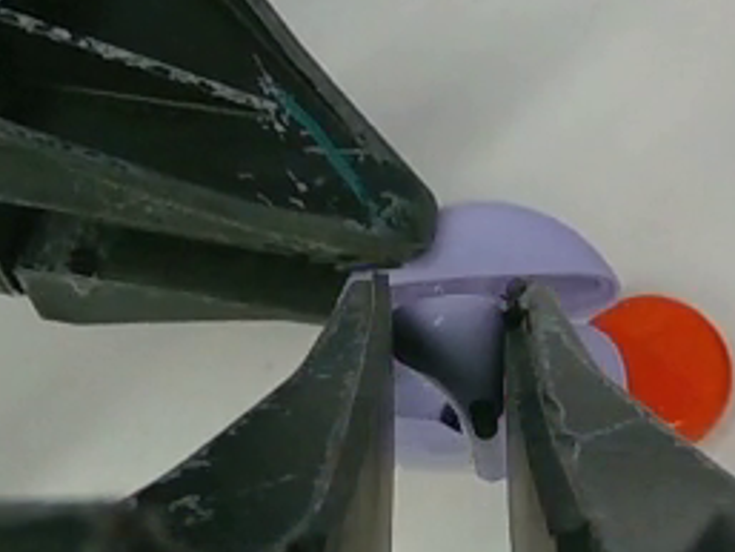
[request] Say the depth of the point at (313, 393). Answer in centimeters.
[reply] 10.4 centimeters.
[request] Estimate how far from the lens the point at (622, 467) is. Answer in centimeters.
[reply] 8.5 centimeters.
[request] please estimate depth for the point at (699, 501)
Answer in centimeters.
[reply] 7.6 centimeters.
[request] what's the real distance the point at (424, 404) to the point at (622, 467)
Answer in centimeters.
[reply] 9.7 centimeters.
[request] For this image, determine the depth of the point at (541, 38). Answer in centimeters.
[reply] 41.6 centimeters.
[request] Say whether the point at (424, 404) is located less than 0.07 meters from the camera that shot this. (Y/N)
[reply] N.
